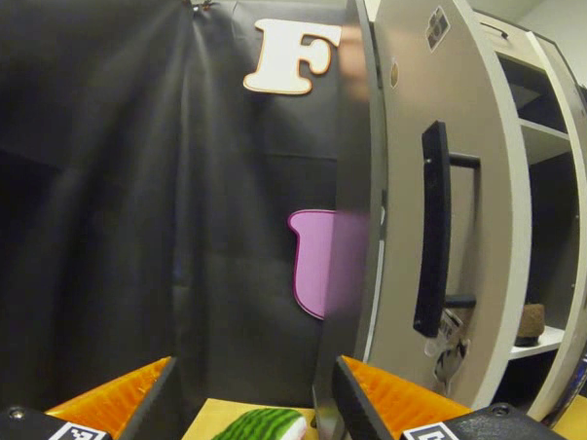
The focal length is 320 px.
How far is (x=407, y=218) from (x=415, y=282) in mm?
76

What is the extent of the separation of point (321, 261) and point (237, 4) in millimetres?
906

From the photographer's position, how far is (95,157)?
0.413 metres

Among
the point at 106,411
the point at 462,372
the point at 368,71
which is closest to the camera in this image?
the point at 106,411

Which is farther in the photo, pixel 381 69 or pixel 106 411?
pixel 381 69

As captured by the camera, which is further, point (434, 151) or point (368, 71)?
point (368, 71)

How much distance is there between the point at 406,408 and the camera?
0.087 metres

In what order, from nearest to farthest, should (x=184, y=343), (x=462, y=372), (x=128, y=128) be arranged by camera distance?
(x=462, y=372) → (x=128, y=128) → (x=184, y=343)

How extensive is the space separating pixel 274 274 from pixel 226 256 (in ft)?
0.401

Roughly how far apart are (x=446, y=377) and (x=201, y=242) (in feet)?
2.088

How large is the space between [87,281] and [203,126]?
1.654 ft

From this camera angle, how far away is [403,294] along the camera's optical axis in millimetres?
287

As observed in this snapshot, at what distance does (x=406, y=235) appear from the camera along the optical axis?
0.301 meters

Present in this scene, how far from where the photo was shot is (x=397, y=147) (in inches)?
13.42

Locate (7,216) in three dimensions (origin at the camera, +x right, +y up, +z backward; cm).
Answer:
(-32.7, 0.6, -24.6)

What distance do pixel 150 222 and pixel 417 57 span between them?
1.812 feet

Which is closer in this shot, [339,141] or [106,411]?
[106,411]

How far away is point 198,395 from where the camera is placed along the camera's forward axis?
661mm

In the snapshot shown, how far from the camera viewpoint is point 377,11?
390mm

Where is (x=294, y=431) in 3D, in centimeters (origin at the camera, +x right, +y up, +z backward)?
(1.5, -42.1, -42.9)

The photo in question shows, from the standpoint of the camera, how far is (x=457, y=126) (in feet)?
0.646

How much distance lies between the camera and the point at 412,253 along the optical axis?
0.920 ft

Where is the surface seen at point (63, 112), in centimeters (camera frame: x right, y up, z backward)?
(-31.3, 17.4, -32.1)
